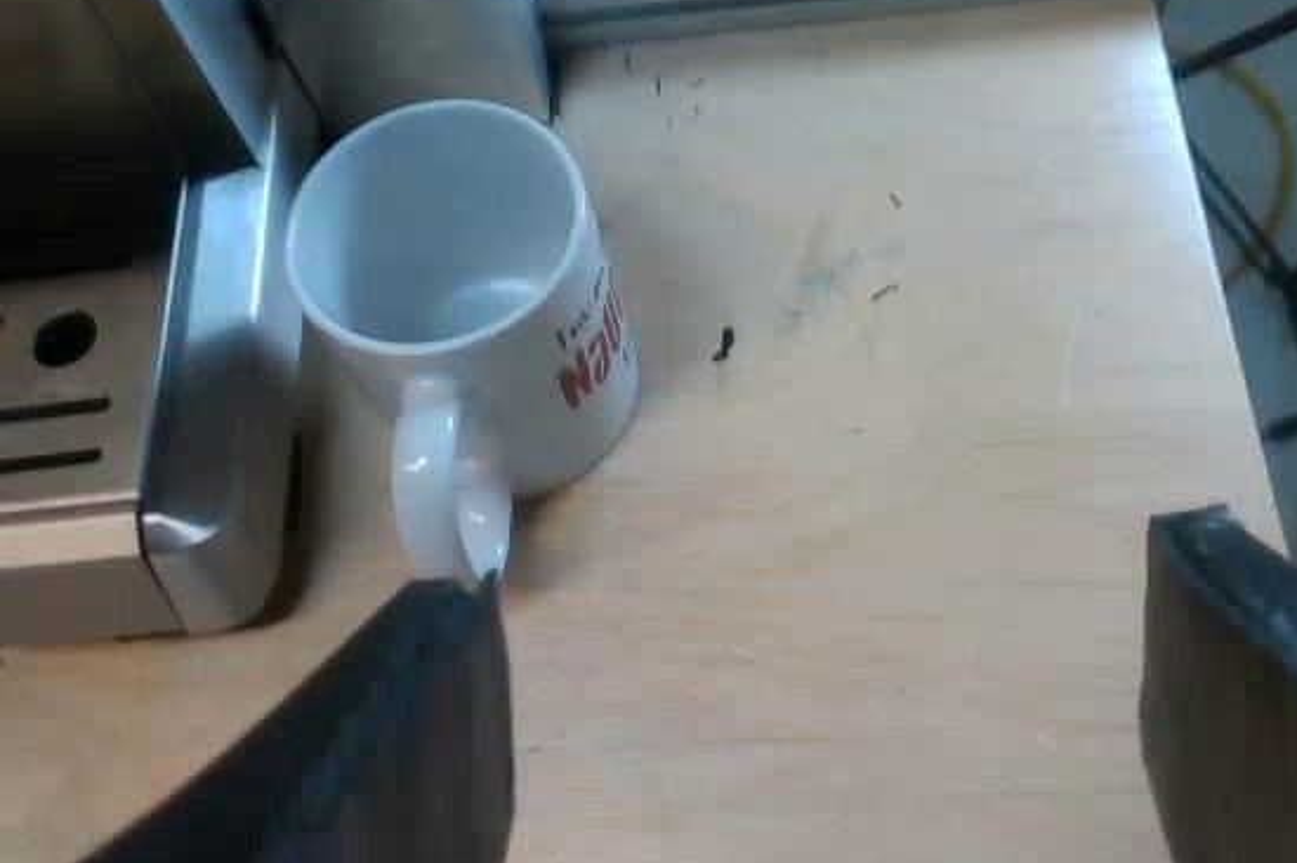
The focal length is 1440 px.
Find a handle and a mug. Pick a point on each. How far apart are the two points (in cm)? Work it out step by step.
Handle: pixel (453, 505), depth ≈ 36.7 cm
Mug: pixel (449, 267), depth ≈ 45.4 cm
Gap in the image plane ≈ 6.8 cm
Depth gap = 45.4 − 36.7 = 8.7 cm
Straight-line distance = √(gap in the image plane² + depth gap²) = √(6.8² + 8.7²) = 11.0 cm
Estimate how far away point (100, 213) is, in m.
0.439
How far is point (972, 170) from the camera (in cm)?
49.5
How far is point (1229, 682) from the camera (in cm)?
10.0
